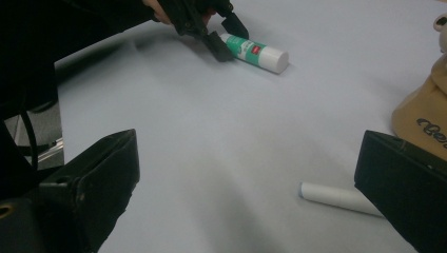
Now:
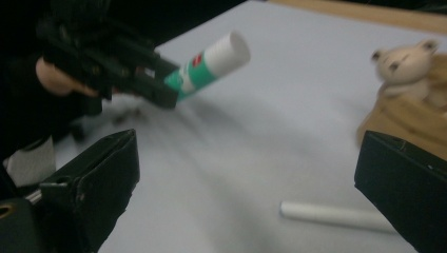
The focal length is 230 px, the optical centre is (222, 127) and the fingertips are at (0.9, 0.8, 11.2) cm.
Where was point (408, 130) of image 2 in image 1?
out of view
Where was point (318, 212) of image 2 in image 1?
[343, 197]
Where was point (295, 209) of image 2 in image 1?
[316, 192]
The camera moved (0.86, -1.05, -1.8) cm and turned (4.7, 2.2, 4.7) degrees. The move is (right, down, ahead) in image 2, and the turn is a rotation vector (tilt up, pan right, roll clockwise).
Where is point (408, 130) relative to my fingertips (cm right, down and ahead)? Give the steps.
Same point in image 1: out of view, so can't triangulate
Depth ≈ 15.3 cm
Right of the camera = (x - centre x) · depth / focal length = (408 - 222) · 15.3 / 230 = 12.4 cm
Down from the camera = (y - centre y) · depth / focal length = (130 - 127) · 15.3 / 230 = 0.2 cm
Offset = (right, down, depth) - fingertips = (12.4, 0.2, 15.3) - (0.9, 0.8, 11.2) = (11.5, -0.6, 4.1) cm
Between the fingers? no
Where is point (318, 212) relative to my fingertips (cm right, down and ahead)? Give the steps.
Same point in image 1: (343, 197)
Lens distortion: small
Without the rotation = (343, 197) rotated by (-4.7, -2.2, -4.7) degrees = (341, 207)
Shift in x = 341 - 318 = 23 px
Pixels from centre = 341 - 222 = 119 px
Depth = (focal length · move right - pixels from centre · move ahead) / shift = (230 · 0.86 - 119 · (-1.8)) / 23 = (197.8 - (-214.2)) / 23 = 412 / 23 = 17.9 cm
Right of the camera ≈ 7.6 cm
Down from the camera ≈ 6.7 cm
Offset = (right, down, depth) - fingertips = (7.6, 6.7, 17.9) - (0.9, 0.8, 11.2) = (6.7, 5.9, 6.7) cm
Between the fingers? no
